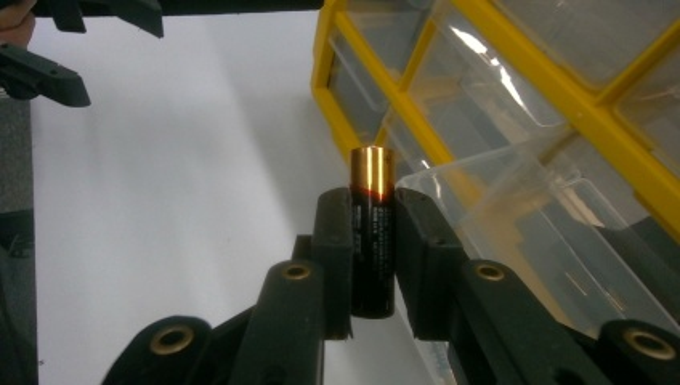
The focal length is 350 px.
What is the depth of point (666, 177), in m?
0.144
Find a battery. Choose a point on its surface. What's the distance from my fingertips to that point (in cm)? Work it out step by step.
Where the fingertips would meet: at (367, 212), depth ≈ 11.2 cm
Battery: at (369, 233), depth ≈ 9.5 cm
Ahead = object depth − fingertip depth = 9.5 − 11.2 = -1.7 cm
Right of the fingertips ≈ -0.1 cm
Down from the fingertips ≈ 0.5 cm
Distance = √(ahead² + right² + down²) = √((-1.7)² + (-0.1)² + 0.5²) = 1.8 cm
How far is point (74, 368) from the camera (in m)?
0.237
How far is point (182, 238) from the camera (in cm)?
30.4
